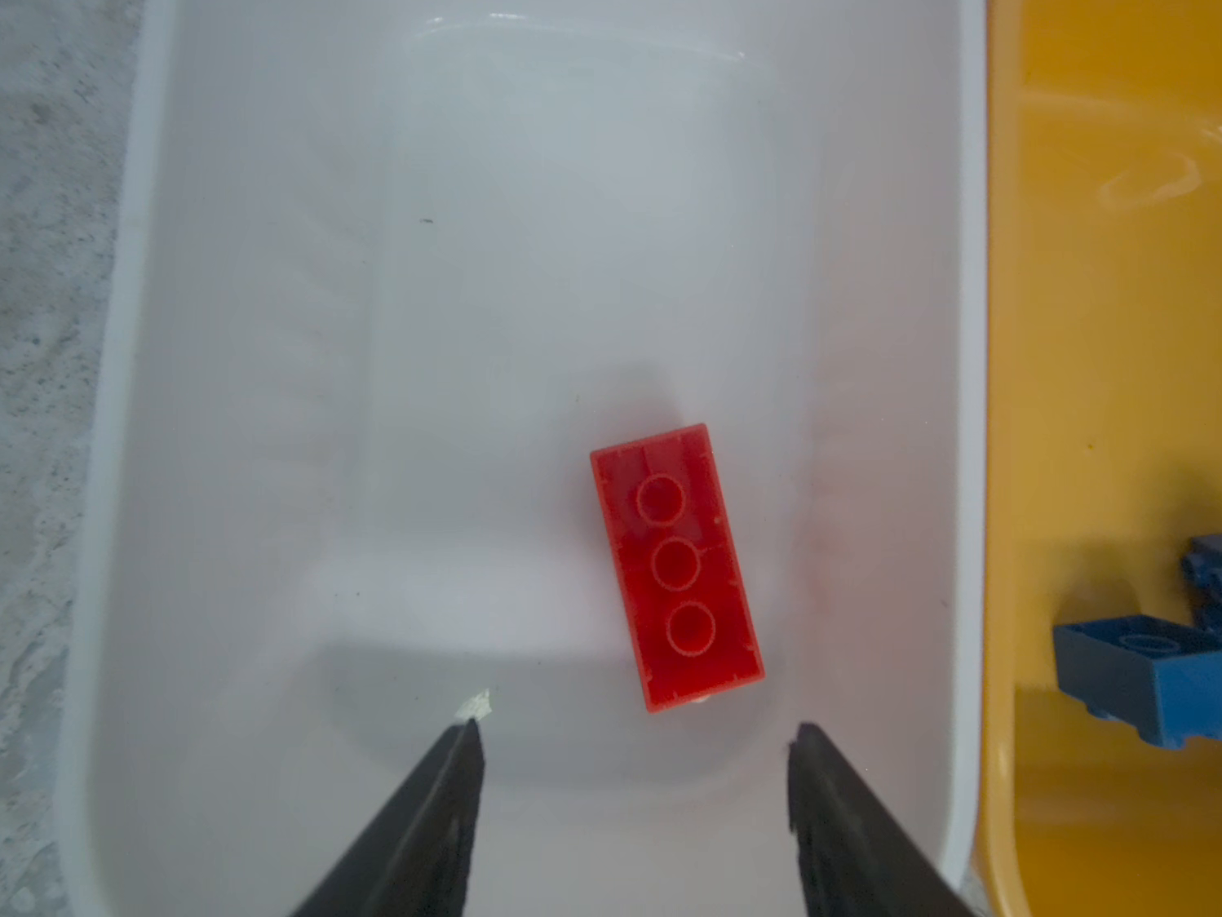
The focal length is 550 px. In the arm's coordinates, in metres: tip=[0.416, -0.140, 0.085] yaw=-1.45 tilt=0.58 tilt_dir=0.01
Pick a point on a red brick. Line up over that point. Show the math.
Red brick: at (675, 567)
Where the gripper would land: (611, 653)
Offset right in the image ~ 0.015 m
Offset up in the image ~ 0.024 m
Image right, in the arm's axes = (cos(yaw), sin(yaw)) = (cos(-1.45), sin(-1.45)) = (0.121, -0.993)
Image up, in the arm's axes = (-sin(yaw), cos(yaw)) = (0.993, 0.121)
Move = offset right * image right + offset up * image up = 0.015 * (0.121, -0.993) + 0.024 * (0.993, 0.121) = (0.026, -0.012) m
New position = tip + move = (0.416, -0.140) + (0.026, -0.012) = (0.442, -0.152) m
Distance to move = sqrt(0.026**2 + (-0.012)**2) = 0.029 m
Lined up already (within 0.02 m)? 0.029 >= 0.02, so no
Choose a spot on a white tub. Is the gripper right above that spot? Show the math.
White tub: at (117, 363)
Where the gripper would land: (611, 653)
Offset right in the image ~ -0.090 m
Offset up in the image ~ 0.063 m
Image right, in the arm's axes = (cos(yaw), sin(yaw)) = (cos(-1.45), sin(-1.45)) = (0.121, -0.993)
Image up, in the arm's axes = (-sin(yaw), cos(yaw)) = (0.993, 0.121)
Move = offset right * image right + offset up * image up = -0.090 * (0.121, -0.993) + 0.063 * (0.993, 0.121) = (0.052, 0.097) m
New position = tip + move = (0.416, -0.140) + (0.052, 0.097) = (0.468, -0.043) m
Distance to move = sqrt(0.052**2 + 0.097**2) = 0.110 m
Lined up (within 0.02 m)? 0.110 >= 0.02, so no
